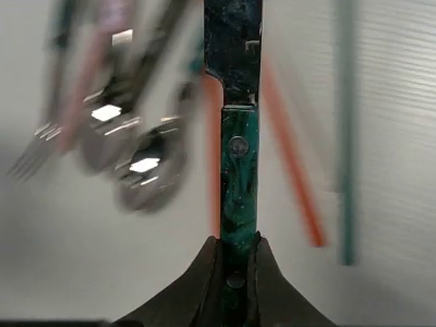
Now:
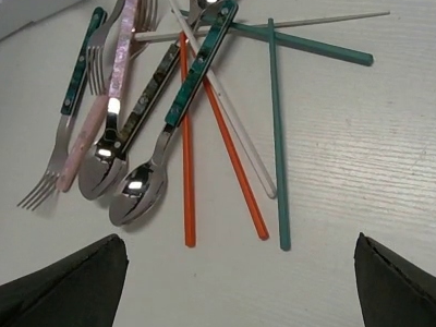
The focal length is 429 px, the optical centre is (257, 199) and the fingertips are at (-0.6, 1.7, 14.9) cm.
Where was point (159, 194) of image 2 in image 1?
[180, 173]
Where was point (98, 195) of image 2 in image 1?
[104, 168]
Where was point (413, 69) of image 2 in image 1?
out of view
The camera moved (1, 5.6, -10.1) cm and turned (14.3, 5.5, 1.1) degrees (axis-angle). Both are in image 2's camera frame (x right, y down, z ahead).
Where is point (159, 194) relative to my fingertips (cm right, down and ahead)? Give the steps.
Match in image 1: (180, 173)
Lens distortion: small
With the camera's turn undone = (180, 173) rotated by (-14.3, -5.5, -1.1) degrees = (135, 284)
Shift in y = 284 − 194 = 90 px
Pixels from centre = 284 − 199 = 85 px
Depth = (focal length × move down − pixels from centre × move ahead) / shift = (429 × 5.6 − 85 × (-10.1)) / 90 = (2402.4 − (-858.5)) / 90 = 3260.9 / 90 = 36.2 cm
Right of the camera = (x − centre x) × depth / focal length = (159 − 257) × 36.2 / 429 = -8.3 cm
Down from the camera = (y − centre y) × depth / focal length = (194 − 199) × 36.2 / 429 = -0.4 cm
From the fingertips = (right, down, depth) − fingertips = (-8.3, -0.4, 36.2) − (-0.6, 1.7, 14.9) = (-7.7, -2.1, 21.3) cm
Would closing now pinch that exact spot? no
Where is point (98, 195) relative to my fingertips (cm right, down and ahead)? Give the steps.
Match in image 1: (104, 168)
Lens distortion: small
With the camera's turn undone = (104, 168) rotated by (-14.3, -5.5, -1.1) degrees = (53, 281)
Shift in y = 281 − 195 = 86 px
Pixels from centre = 281 − 199 = 82 px
Depth = (focal length × move down − pixels from centre × move ahead) / shift = (429 × 5.6 − 82 × (-10.1)) / 86 = (2402.4 − (-828.2)) / 86 = 3230.6 / 86 = 37.6 cm
Right of the camera = (x − centre x) × depth / focal length = (98 − 257) × 37.6 / 429 = -13.9 cm
Down from the camera = (y − centre y) × depth / focal length = (195 − 199) × 37.6 / 429 = -0.4 cm
From the fingertips = (right, down, depth) − fingertips = (-13.9, -0.4, 37.6) − (-0.6, 1.7, 14.9) = (-13.3, -2.1, 22.7) cm
Would closing now pinch that exact spot? no
